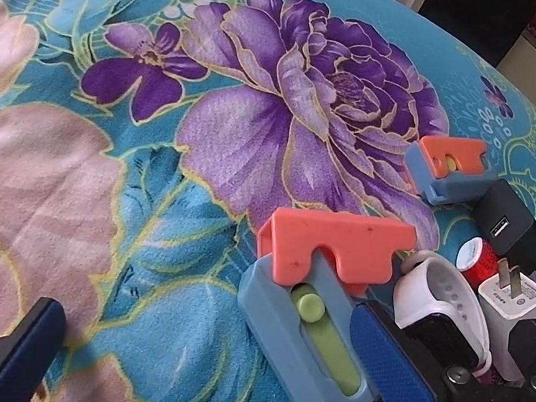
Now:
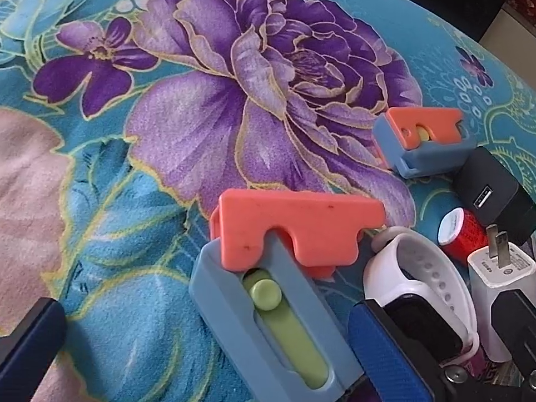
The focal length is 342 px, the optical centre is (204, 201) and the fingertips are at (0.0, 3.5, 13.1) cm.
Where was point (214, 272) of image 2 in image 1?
[265, 285]
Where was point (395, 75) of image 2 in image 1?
[425, 103]
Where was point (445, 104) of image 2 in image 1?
[469, 134]
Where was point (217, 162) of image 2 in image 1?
[265, 178]
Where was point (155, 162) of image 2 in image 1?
[207, 173]
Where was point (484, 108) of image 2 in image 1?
[504, 139]
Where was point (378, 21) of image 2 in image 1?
[411, 47]
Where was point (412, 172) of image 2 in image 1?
[439, 199]
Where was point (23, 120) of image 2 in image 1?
[71, 118]
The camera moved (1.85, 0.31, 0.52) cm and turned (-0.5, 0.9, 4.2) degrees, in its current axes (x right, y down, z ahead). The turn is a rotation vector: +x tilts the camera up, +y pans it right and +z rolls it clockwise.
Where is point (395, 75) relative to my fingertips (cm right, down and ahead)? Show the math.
Same point in image 1: (425, 103)
Lens distortion: too large to triangulate
Estimated depth ≈ 19.7 cm
Right of the camera ≈ 13.0 cm
Down from the camera ≈ -8.6 cm
From the fingertips = (right, down, depth) − fingertips = (13.0, -8.6, 19.7) − (0.0, 3.5, 13.1) = (13.0, -12.1, 6.6) cm
Between the fingers? no
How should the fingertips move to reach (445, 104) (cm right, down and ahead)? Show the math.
Same point in image 1: (469, 134)
Lens distortion: too large to triangulate
Estimated depth ≈ 19.3 cm
Right of the camera ≈ 17.2 cm
Down from the camera ≈ -6.9 cm
From the fingertips = (right, down, depth) − fingertips = (17.2, -6.9, 19.3) − (0.0, 3.5, 13.1) = (17.2, -10.4, 6.2) cm
Between the fingers? no
